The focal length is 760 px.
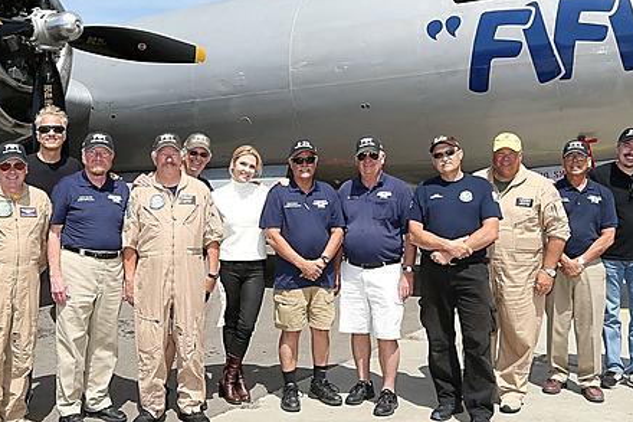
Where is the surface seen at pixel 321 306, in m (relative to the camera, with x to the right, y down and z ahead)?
(0.03, 0.67, 5.39)

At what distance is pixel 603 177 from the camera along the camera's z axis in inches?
246

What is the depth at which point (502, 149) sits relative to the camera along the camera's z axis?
5559 millimetres

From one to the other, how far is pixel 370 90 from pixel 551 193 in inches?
154

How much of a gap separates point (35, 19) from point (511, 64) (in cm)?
523

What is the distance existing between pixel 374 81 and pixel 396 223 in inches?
159

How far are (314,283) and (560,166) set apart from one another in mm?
4724

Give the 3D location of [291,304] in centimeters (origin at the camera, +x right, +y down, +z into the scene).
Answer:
(-18, 66, 538)

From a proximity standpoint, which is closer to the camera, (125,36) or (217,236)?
(217,236)

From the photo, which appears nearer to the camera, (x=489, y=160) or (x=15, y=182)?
(x=15, y=182)

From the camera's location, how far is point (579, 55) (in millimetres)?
8087

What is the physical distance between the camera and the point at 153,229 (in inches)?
193

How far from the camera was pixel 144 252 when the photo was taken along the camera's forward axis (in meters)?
4.94

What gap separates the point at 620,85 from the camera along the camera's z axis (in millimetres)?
8038

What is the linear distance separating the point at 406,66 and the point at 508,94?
46.7 inches

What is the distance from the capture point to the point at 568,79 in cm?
816

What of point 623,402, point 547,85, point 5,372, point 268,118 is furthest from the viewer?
point 268,118

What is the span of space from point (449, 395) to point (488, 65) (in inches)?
173

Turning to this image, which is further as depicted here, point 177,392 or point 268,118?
point 268,118

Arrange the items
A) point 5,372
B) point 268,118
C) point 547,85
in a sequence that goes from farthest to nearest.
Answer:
point 268,118 > point 547,85 > point 5,372

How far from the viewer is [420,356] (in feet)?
22.3

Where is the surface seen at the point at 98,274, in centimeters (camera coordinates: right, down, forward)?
(-141, 41, 486)

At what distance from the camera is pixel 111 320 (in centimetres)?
496
